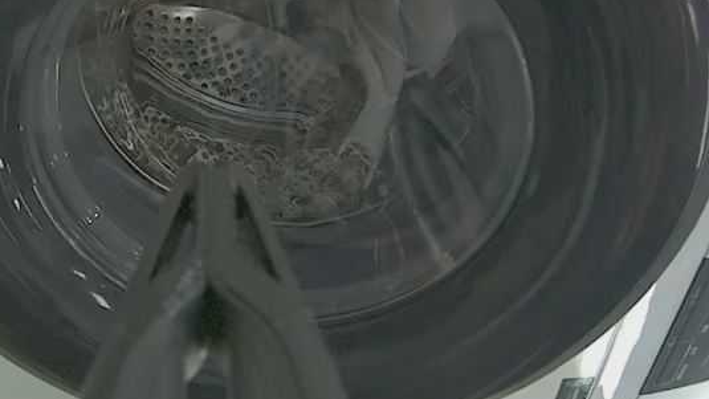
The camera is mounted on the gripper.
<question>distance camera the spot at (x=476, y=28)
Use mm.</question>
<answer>About 348 millimetres.</answer>
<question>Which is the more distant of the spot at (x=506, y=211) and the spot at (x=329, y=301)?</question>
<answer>The spot at (x=329, y=301).</answer>
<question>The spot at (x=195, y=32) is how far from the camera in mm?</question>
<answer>About 372 millimetres.</answer>
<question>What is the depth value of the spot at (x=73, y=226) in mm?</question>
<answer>About 416 millimetres.</answer>
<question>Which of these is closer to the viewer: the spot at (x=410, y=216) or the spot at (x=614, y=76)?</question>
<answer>The spot at (x=614, y=76).</answer>
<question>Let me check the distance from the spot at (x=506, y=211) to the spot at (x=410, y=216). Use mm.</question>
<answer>About 62 millimetres.</answer>
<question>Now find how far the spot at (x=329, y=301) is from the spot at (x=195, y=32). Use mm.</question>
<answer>About 213 millimetres.</answer>
